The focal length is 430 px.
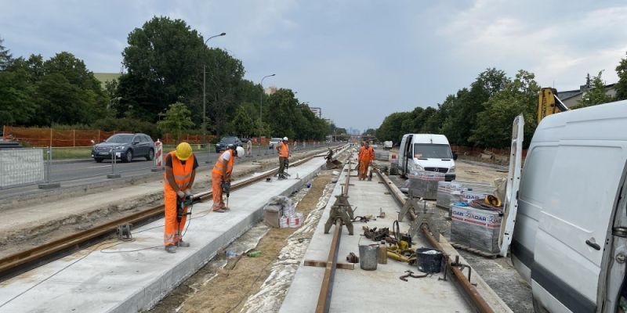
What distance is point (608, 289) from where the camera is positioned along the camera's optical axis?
115 inches

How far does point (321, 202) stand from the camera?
44.4 feet

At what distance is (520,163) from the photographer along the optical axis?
473cm

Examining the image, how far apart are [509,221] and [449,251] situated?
2.94 metres

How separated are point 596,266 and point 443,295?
2.54m

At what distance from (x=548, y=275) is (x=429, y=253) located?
2.50m

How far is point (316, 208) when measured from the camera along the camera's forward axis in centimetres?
1249

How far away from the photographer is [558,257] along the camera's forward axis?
3525mm

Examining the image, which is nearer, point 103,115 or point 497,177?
point 497,177

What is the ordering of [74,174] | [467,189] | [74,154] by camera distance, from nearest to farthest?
[467,189] < [74,174] < [74,154]

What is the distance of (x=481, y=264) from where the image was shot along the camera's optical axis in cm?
712

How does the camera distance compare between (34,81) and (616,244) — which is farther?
(34,81)

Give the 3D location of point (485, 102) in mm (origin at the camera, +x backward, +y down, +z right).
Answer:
(-51656, -6570, 20749)

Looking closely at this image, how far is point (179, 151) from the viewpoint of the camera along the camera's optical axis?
621 centimetres

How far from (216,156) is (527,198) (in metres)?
26.1

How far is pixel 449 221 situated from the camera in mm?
10688

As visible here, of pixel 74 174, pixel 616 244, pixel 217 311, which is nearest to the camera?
pixel 616 244

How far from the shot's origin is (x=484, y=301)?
4.68m

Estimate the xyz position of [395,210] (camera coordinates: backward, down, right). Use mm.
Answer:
(-11797, 1479, 2256)

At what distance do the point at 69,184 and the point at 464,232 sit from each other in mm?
11556

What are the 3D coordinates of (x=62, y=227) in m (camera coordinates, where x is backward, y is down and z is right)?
(-8.55, 1.42, -5.01)

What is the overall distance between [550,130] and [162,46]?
2701 inches

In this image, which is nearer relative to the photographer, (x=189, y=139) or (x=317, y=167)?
(x=317, y=167)
